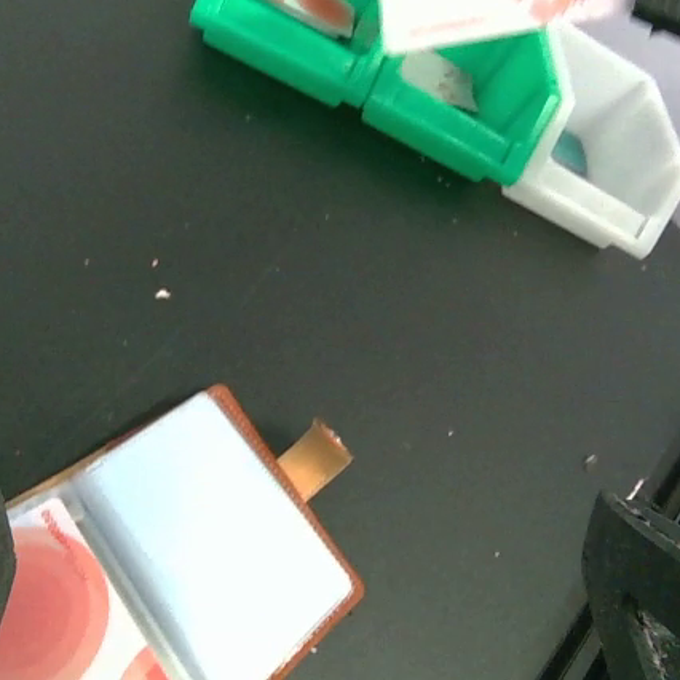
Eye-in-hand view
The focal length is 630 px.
After a left-right mirror of this image, would the white bin @ column 621, row 206 sit in the right or left half? Answer: left
Which side of the frame, left or right, is free of the white bin @ column 621, row 206? Answer: left
